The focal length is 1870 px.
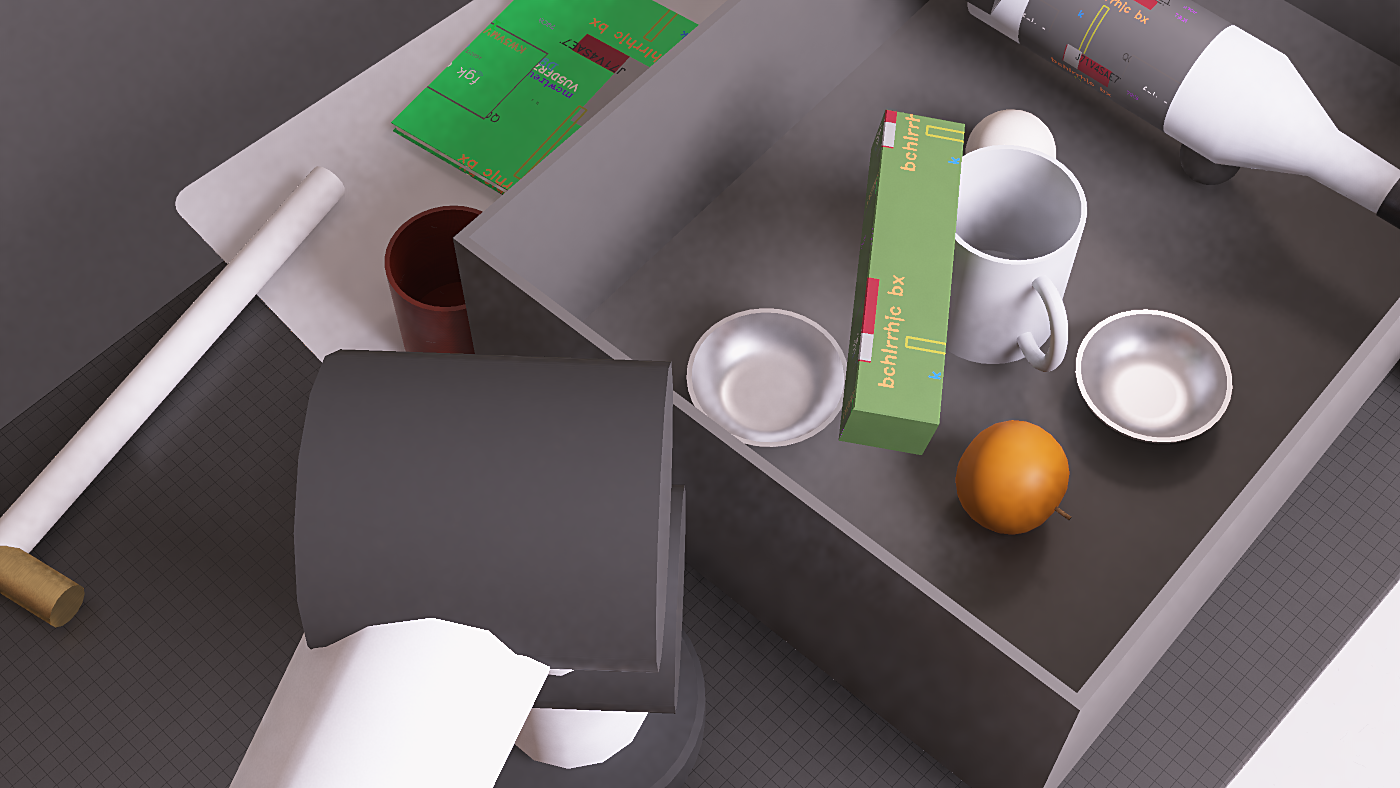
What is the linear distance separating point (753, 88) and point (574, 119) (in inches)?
5.48

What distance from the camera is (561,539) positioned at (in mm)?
594

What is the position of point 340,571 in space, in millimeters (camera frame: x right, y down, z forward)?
(-116, 57, 600)

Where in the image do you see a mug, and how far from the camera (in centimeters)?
[1013,224], 114.8 centimeters

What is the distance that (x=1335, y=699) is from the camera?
6.669 feet

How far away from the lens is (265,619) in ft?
3.46

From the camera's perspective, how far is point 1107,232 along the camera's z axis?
1.19 meters

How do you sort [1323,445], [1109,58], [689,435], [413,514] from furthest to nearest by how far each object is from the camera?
[1109,58], [1323,445], [689,435], [413,514]

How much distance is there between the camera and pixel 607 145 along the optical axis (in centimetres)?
104.2

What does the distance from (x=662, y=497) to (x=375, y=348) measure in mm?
563

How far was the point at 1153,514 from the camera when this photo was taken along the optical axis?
3.557 feet

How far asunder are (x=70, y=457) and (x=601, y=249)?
330 mm

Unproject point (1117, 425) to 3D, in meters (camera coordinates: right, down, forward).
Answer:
(0.243, 0.018, 1.086)

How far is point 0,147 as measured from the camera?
1.36 meters

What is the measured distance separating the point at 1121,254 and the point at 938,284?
0.23m

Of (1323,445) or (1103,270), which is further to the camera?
(1103,270)

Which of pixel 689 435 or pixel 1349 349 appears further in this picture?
pixel 1349 349

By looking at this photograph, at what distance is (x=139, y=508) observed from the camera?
42.89 inches
